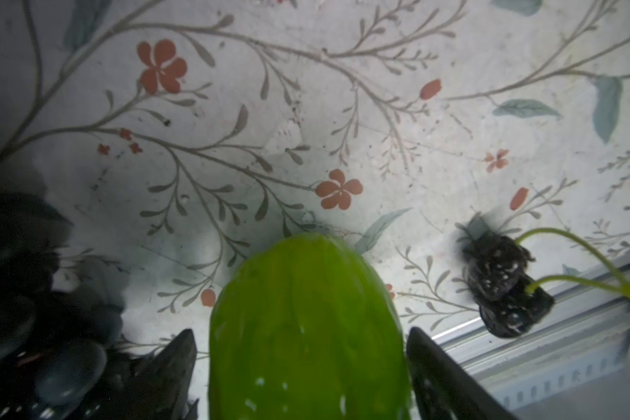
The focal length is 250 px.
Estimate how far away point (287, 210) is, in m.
0.10
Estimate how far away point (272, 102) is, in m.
0.09
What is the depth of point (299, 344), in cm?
6.1
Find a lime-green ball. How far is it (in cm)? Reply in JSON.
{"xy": [306, 323], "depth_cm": 6.4}
